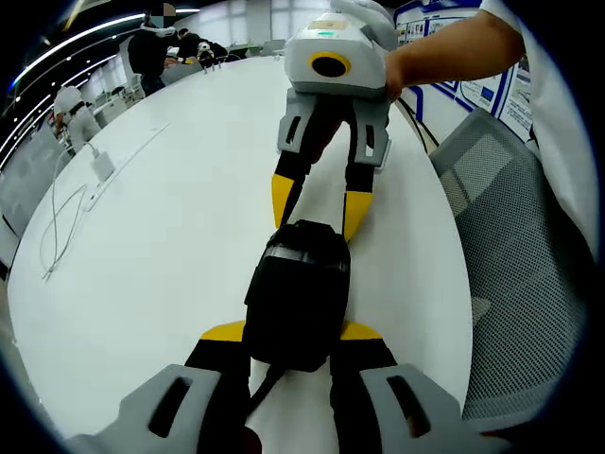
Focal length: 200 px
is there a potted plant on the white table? no, there isn't
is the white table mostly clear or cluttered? the white table is mostly clear.
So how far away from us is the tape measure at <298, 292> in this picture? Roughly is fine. 8 cm
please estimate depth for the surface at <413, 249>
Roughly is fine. 19 cm
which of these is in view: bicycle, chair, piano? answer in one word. chair
